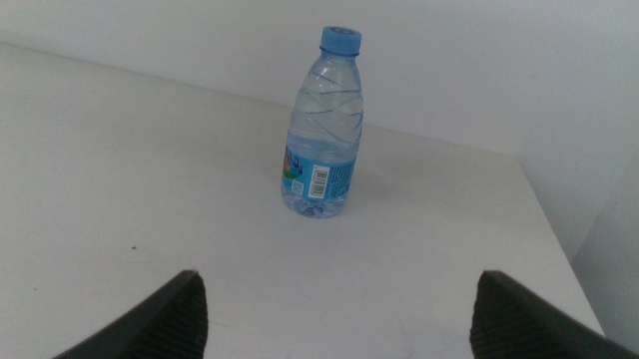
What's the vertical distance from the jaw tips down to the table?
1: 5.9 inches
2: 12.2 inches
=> 1: 5.9 inches
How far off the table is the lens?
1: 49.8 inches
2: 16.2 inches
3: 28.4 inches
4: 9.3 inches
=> 4: 9.3 inches
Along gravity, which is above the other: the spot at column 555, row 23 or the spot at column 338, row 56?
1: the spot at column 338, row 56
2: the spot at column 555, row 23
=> 2: the spot at column 555, row 23
